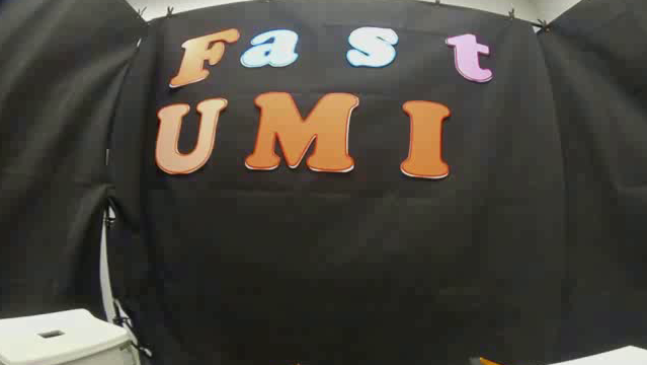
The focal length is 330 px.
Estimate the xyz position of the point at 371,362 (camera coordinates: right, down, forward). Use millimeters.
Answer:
(141, 721, 976)

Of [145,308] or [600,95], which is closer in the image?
[600,95]

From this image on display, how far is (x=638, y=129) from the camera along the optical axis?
67.3cm

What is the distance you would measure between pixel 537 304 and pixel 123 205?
68.50 inches

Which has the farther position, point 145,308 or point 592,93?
point 145,308

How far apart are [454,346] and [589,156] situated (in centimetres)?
95.5

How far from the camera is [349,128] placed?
114.5 centimetres

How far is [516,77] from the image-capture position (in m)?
1.14

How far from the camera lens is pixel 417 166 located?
3.539 feet

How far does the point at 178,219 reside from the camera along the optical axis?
119.8cm

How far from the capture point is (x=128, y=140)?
49.64 inches

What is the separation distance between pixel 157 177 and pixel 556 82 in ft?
5.76

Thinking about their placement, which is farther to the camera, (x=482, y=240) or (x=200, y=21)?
(x=200, y=21)

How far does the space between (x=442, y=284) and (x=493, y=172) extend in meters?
0.49

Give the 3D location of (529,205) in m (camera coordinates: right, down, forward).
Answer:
(0.726, 0.074, 0.997)

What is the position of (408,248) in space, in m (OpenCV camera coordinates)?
(0.277, 0.248, 1.024)

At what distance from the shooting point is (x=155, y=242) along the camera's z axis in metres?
1.21

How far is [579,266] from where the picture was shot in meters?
0.87

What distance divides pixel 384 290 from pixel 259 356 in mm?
576

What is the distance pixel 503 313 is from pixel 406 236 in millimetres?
485

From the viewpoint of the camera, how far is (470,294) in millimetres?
961
